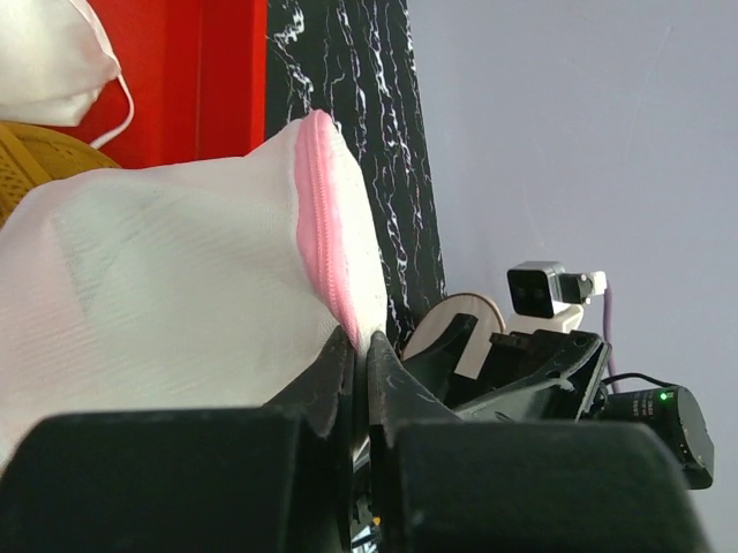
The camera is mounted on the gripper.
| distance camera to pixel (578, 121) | 25.2 inches. |
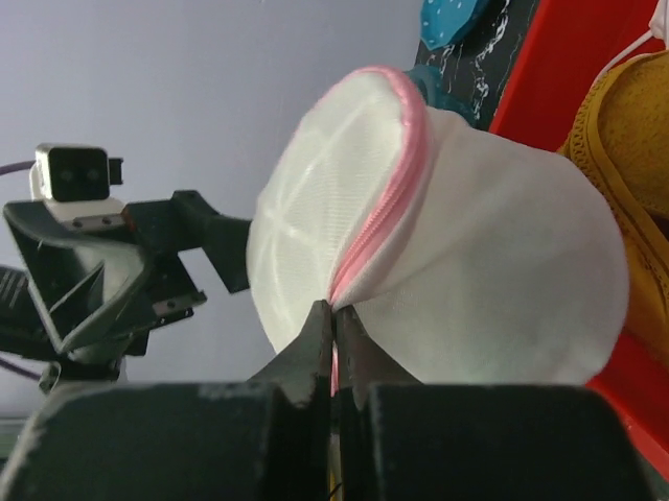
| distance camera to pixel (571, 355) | 5.9 inches. |
